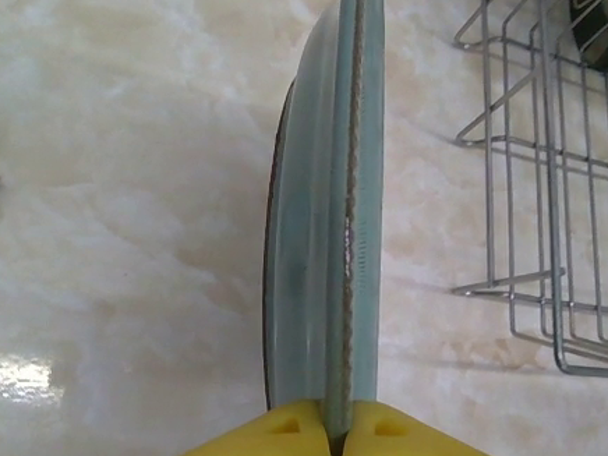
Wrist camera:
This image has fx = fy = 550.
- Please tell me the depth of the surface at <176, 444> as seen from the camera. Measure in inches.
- 11.2 inches
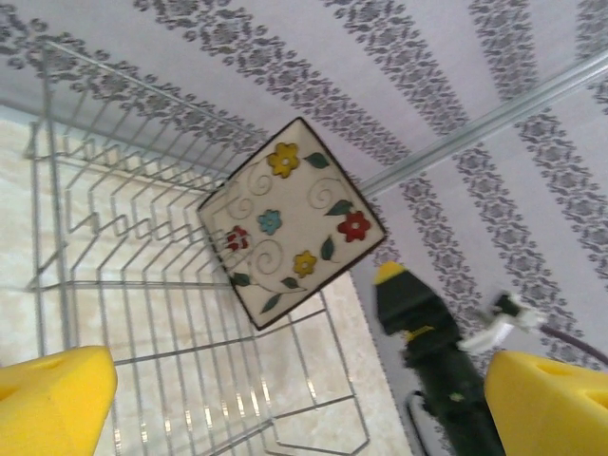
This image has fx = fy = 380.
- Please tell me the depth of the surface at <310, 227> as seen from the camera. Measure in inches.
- 19.2 inches
